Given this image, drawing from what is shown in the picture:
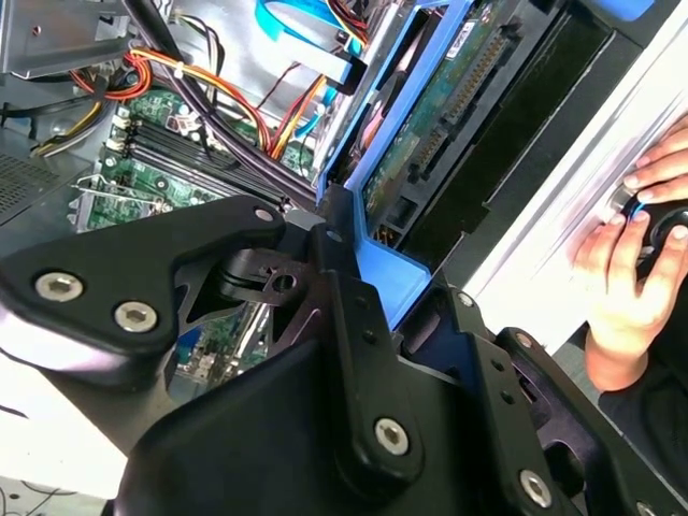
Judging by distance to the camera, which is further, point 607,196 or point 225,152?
point 607,196

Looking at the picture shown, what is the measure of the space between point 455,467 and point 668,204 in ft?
1.33

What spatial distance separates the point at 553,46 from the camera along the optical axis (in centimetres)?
11.3

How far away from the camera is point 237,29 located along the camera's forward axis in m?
0.33

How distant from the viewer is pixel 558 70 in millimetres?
115

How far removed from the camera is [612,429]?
94mm

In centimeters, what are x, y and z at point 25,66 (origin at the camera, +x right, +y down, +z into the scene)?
(-15.4, -9.2, 20.4)

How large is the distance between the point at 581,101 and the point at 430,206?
11.4 centimetres

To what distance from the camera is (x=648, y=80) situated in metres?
0.35

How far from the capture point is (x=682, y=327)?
1.842ft

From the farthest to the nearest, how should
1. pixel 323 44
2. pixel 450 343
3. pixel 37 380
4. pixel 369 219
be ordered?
pixel 323 44 → pixel 369 219 → pixel 450 343 → pixel 37 380

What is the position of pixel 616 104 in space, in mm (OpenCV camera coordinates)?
(237, -130, 364)

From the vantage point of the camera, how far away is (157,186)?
1.205 feet

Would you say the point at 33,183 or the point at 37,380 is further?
the point at 33,183

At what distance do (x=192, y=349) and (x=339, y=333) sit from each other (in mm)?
407

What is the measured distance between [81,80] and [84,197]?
0.327 feet

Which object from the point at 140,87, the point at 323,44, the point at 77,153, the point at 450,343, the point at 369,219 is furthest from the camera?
the point at 77,153

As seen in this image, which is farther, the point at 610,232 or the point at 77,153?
the point at 610,232

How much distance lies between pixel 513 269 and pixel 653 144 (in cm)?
16.7

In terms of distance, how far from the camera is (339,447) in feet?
0.21

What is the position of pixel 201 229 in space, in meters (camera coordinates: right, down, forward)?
(-0.031, -0.006, 0.093)

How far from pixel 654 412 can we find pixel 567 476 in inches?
24.67

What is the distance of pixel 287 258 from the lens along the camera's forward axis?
108 mm
